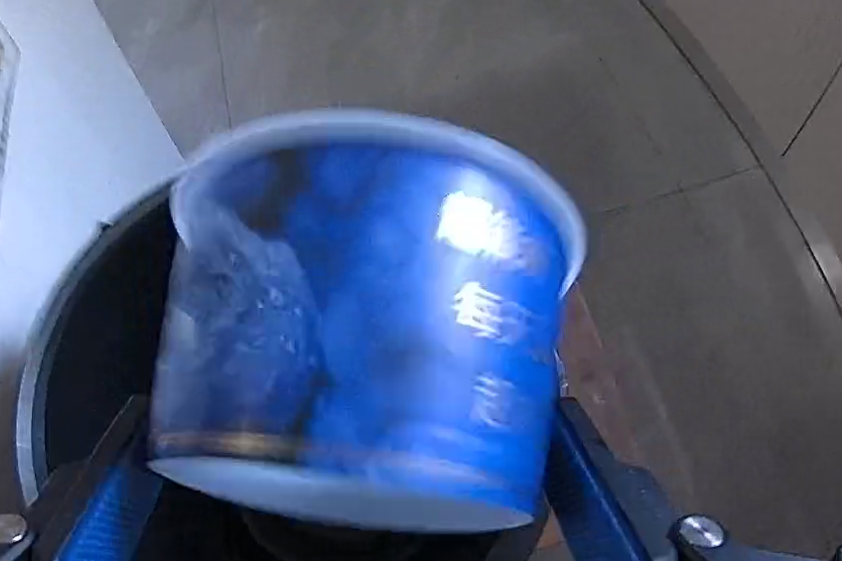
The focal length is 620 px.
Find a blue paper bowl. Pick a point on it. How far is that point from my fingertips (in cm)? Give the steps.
Where the fingertips would meet: at (357, 413), depth: about 12.9 cm
Blue paper bowl: at (373, 275), depth: about 8.3 cm
Ahead = object depth - fingertip depth = 8.3 - 12.9 = -4.6 cm
Right of the fingertips: about 0.2 cm
Down from the fingertips: about -3.2 cm
Total distance = sqrt(ahead^2 + right^2 + down^2) = sqrt((-4.6)^2 + 0.2^2 + (-3.2)^2) = 5.6 cm
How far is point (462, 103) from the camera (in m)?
1.132
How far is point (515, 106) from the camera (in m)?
1.108
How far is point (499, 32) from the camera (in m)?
1.206
